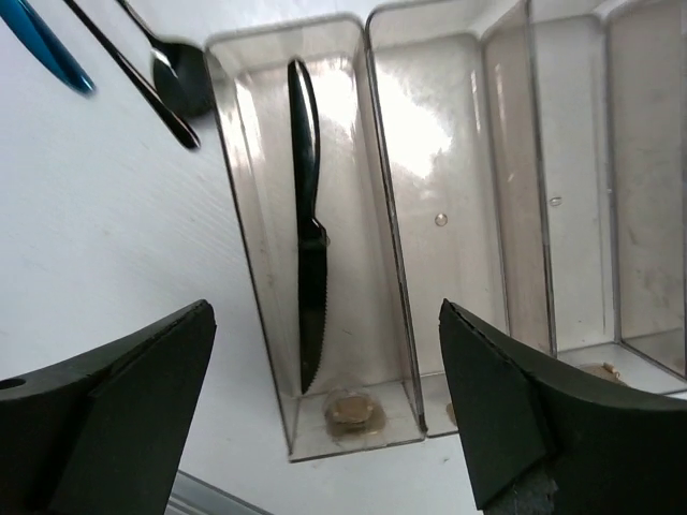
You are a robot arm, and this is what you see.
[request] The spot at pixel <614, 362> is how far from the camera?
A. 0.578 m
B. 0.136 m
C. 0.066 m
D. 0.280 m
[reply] D.
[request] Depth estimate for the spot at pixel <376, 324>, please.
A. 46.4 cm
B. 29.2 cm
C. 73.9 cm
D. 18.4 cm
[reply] B.
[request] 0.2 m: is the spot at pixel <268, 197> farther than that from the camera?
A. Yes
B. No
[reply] A.
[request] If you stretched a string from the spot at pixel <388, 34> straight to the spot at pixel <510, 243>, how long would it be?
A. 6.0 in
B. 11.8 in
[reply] A.
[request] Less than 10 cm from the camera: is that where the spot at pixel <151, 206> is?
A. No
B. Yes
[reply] A.
